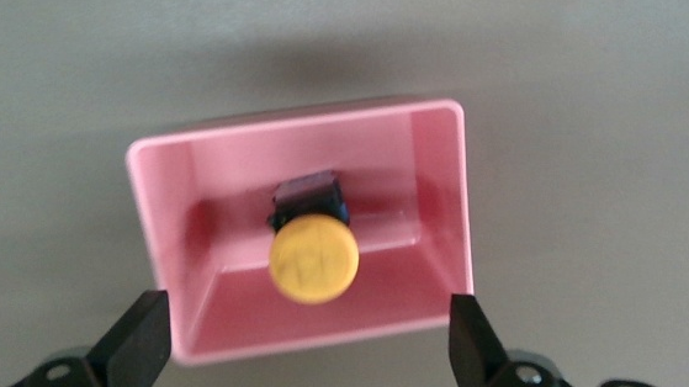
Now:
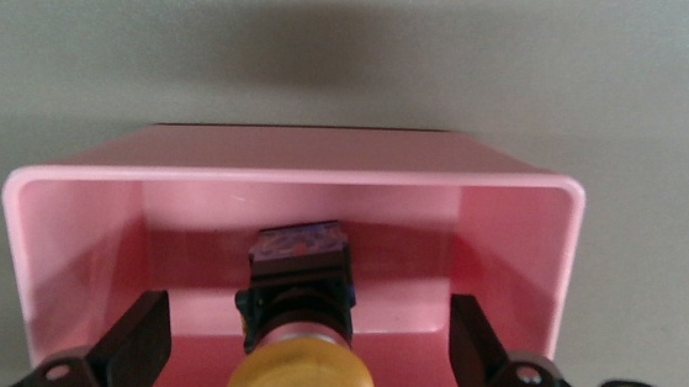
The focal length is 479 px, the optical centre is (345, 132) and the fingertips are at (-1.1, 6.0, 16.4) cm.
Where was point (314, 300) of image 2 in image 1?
[316, 209]
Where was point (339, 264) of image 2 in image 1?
[331, 190]
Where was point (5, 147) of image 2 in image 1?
[105, 152]
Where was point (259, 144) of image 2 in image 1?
[269, 116]
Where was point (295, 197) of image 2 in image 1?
[298, 152]
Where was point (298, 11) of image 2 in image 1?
[280, 32]
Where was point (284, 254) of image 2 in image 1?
[295, 191]
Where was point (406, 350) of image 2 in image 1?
[391, 256]
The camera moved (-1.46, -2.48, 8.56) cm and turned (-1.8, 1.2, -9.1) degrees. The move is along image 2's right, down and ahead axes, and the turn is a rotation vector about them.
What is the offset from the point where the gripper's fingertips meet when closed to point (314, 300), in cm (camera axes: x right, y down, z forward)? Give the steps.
In image 1: (316, 209)
Lens distortion: small
Without the rotation = (316, 209) rotated by (1.8, -1.2, 9.1) degrees = (296, 187)
Parallax in y = 187 − 300 = -113 px
Pixels from centre = 187 − 132 = 55 px
Depth = (focal length × move down − pixels from centre × move ahead) / parallax = (479 × (-2.48) − 55 × 8.56) / (-113) = (-1187.92 − 470.8) / (-113) = -1658.72 / (-113) = 14.7 cm
Right of the camera = (x − centre x) × depth / focal length = (314 − 345) × 14.7 / 479 = -1.0 cm
Down from the camera = (y − centre y) × depth / focal length = (300 − 132) × 14.7 / 479 = 5.2 cm
From the fingertips = (right, down, depth) − fingertips = (-1.0, 5.2, 14.7) − (-1.1, 6.0, 16.4) = (0.1, -0.8, -1.7) cm
Between the fingers? yes
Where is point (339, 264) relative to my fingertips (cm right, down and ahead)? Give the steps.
In image 1: (331, 190)
Lens distortion: small
Without the rotation = (331, 190) rotated by (1.8, -1.2, 9.1) degrees = (313, 171)
Parallax in y = 171 − 264 = -93 px
Pixels from centre = 171 − 132 = 39 px
Depth = (focal length × move down − pixels from centre × move ahead) / parallax = (479 × (-2.48) − 39 × 8.56) / (-93) = (-1187.92 − 333.84) / (-93) = -1521.76 / (-93) = 16.4 cm
Right of the camera = (x − centre x) × depth / focal length = (339 − 345) × 16.4 / 479 = -0.2 cm
Down from the camera = (y − centre y) × depth / focal length = (264 − 132) × 16.4 / 479 = 4.5 cm
From the fingertips = (right, down, depth) − fingertips = (-0.2, 4.5, 16.4) − (-1.1, 6.0, 16.4) = (0.9, -1.5, 0.0) cm
Between the fingers? maybe
